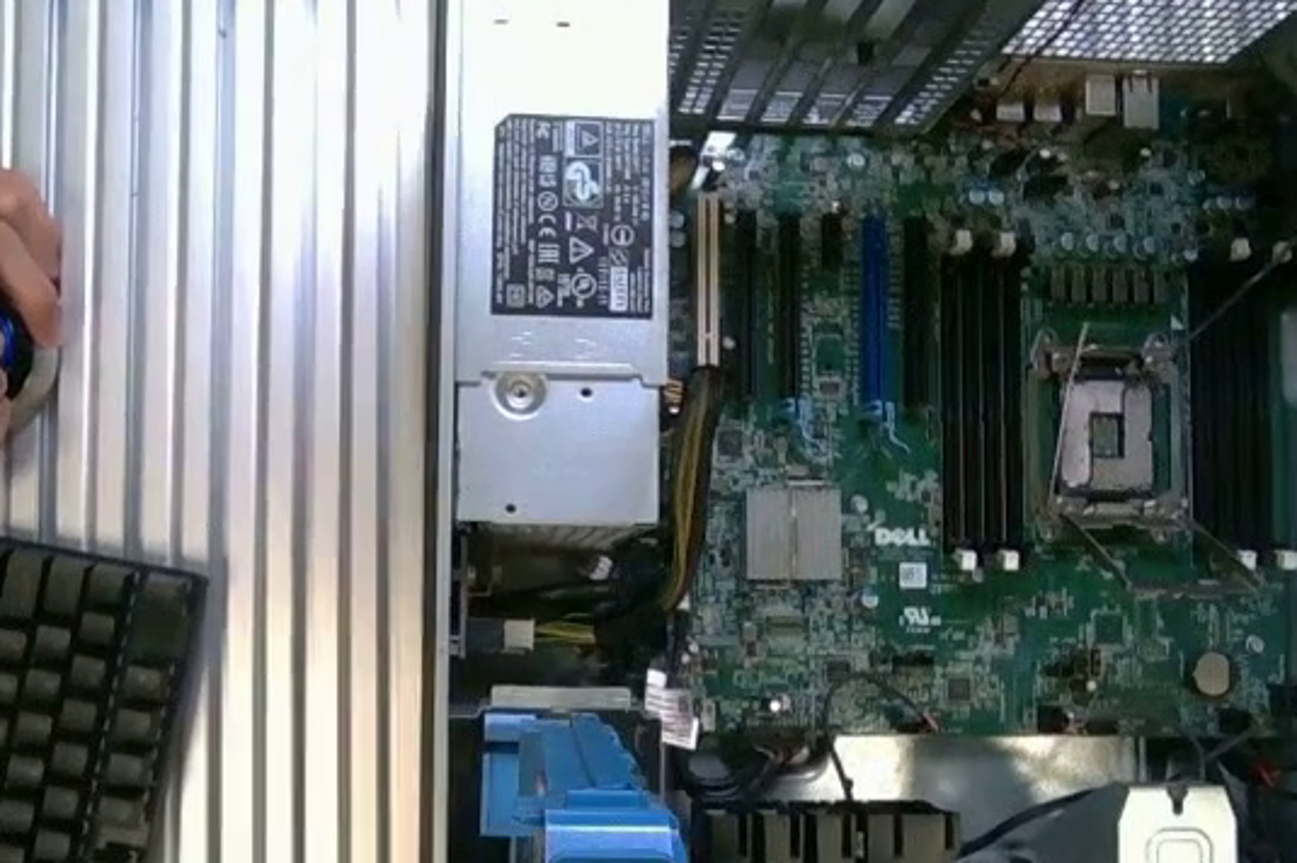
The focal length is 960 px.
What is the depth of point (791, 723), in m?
0.44
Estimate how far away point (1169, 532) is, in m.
0.45
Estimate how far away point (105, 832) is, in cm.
41.4
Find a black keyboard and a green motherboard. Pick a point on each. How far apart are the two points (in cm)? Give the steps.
Black keyboard: at (32, 713), depth ~ 41.1 cm
Green motherboard: at (1002, 495), depth ~ 44.5 cm
Gap in the image plane ~ 44.8 cm
Depth gap = 44.5 - 41.1 = 3.4 cm
Straight-line distance = sqrt(gap in the image plane**2 + depth gap**2) = sqrt(44.8**2 + 3.4**2) = 44.9 cm
